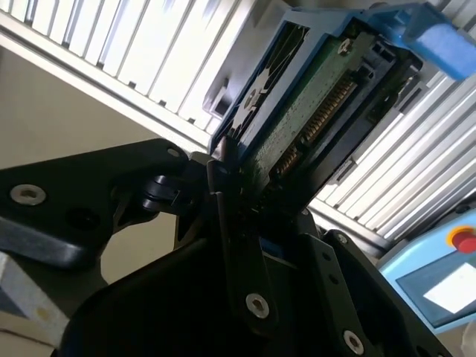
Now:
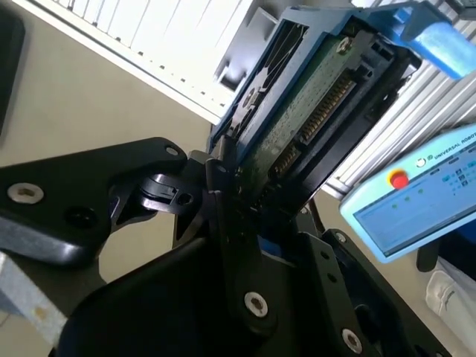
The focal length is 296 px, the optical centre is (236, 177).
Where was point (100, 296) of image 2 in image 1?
on the gripper
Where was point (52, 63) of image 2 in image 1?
[30, 68]
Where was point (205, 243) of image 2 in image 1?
on the gripper
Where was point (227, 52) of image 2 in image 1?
[225, 67]
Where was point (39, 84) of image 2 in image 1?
[16, 91]
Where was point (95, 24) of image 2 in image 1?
[31, 23]
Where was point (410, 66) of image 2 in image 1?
moved
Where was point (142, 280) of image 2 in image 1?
on the gripper
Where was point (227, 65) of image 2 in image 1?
[226, 83]
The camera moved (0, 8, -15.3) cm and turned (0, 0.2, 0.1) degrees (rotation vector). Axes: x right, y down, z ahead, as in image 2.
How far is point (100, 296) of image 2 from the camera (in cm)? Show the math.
In image 1: it moves with the camera, so can't triangulate
Depth by eye ≈ 6.0 cm
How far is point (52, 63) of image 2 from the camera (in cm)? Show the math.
In image 1: (30, 68)
Lens distortion: small
Without the rotation = (30, 68) rotated by (0, -0.2, -0.1) degrees = (28, 68)
Parallax in x = 28 - 52 = -24 px
Pixels from centre = 28 - 236 = -208 px
Depth = (focal length · move right - pixels from centre · move ahead) / parallax = (296 · 0 - (-208) · (-15.3)) / (-24) = (0 - 3182.4) / (-24) = -3182.4 / (-24) = 132.6 cm
